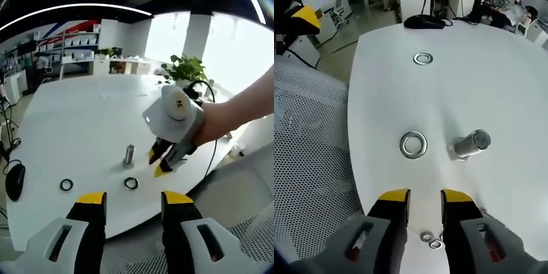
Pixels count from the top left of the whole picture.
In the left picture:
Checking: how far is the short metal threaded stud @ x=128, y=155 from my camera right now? Roughly 285 mm
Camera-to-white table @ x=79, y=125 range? Roughly 403 mm
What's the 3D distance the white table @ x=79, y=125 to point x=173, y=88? Roughly 367 mm
